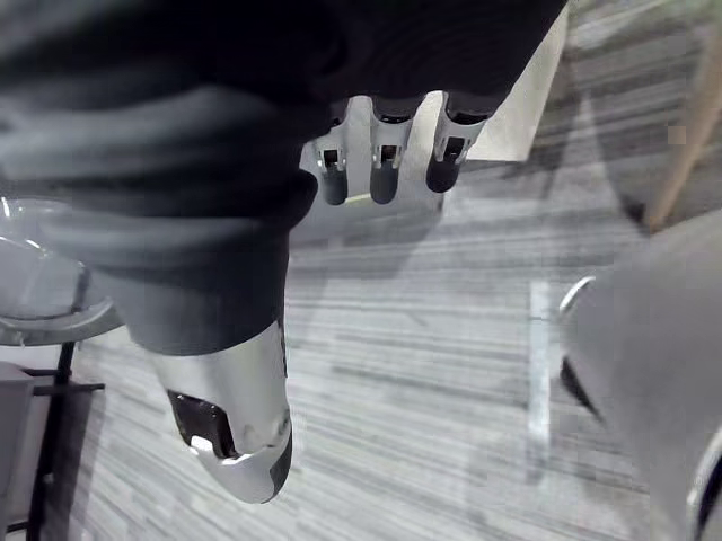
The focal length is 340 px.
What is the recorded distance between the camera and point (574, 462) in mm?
493

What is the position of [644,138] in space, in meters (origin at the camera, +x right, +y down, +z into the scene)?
(0.437, -0.217, 0.508)

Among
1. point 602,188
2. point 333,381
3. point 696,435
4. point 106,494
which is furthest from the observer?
point 106,494

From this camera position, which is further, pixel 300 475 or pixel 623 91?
pixel 300 475

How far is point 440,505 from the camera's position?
1.922ft

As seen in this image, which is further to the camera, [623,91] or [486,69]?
[623,91]

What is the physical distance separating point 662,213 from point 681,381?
0.415 metres

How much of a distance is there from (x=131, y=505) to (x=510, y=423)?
49.48 inches

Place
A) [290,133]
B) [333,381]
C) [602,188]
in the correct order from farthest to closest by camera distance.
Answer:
[333,381] > [602,188] > [290,133]

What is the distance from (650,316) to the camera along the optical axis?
6.85 inches

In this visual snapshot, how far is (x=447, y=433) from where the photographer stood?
23.60 inches

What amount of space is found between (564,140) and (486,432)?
1.651 feet

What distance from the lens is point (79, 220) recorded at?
0.053m

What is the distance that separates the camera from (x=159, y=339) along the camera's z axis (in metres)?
0.067

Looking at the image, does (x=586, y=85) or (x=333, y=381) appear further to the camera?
(x=333, y=381)

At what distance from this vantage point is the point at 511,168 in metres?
0.610

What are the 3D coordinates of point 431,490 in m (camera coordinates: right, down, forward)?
(0.137, 0.366, 0.598)

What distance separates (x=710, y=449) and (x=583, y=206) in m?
0.506

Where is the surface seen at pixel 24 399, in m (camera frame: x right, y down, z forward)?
(-1.109, 0.395, 1.129)

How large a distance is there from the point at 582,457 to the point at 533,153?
488mm

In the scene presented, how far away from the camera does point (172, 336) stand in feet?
0.218

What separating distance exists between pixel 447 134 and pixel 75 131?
11.4 centimetres

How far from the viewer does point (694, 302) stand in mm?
143
